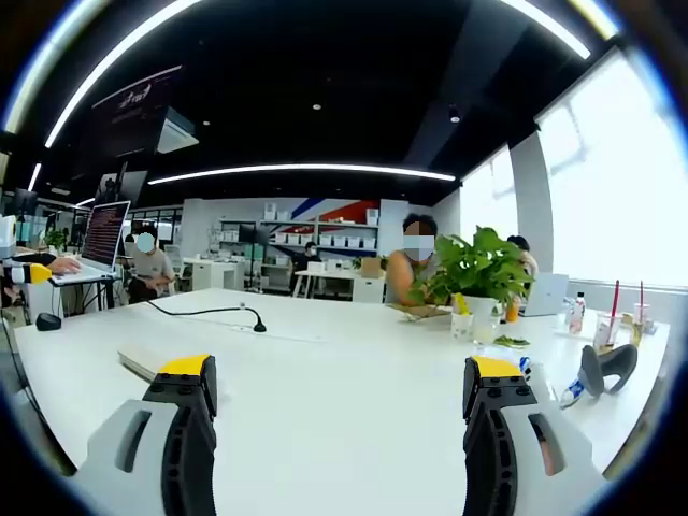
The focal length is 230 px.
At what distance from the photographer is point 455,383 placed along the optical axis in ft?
1.129

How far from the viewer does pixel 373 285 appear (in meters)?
2.871

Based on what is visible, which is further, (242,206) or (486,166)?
(242,206)

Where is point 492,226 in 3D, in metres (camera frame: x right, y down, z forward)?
(2.184, -0.455, 2.729)

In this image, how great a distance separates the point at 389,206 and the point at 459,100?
3.420 m

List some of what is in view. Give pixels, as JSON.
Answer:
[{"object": "case", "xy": [146, 360]}]

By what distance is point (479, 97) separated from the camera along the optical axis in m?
1.603

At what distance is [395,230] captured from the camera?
507.0cm

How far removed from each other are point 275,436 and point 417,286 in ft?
2.303

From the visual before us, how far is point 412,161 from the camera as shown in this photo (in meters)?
3.495

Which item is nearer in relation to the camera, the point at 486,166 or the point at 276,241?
the point at 486,166

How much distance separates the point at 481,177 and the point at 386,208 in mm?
2454

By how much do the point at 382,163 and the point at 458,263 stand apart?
3.451 m

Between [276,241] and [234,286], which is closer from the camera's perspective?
[234,286]

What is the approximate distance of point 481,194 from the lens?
3055 mm

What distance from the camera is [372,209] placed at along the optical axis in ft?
16.781

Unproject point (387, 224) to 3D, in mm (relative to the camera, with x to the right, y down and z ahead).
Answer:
(1056, -773, 5094)

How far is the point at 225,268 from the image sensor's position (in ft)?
11.239
